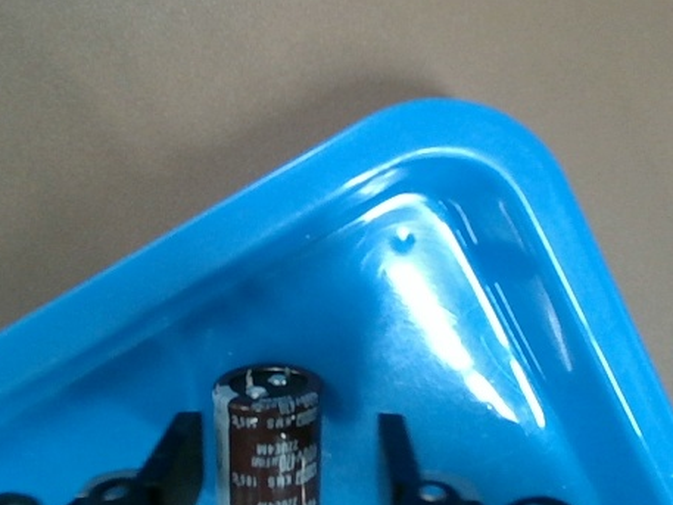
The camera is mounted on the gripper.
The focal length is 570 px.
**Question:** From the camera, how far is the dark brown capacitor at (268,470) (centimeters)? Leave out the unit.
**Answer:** 14

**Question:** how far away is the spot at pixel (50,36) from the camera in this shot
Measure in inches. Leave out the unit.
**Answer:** 6

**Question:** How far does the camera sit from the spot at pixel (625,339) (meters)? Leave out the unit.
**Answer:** 0.15

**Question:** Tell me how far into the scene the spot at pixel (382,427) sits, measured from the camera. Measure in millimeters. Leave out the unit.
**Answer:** 150

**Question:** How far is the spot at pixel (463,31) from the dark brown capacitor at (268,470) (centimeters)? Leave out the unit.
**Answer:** 13

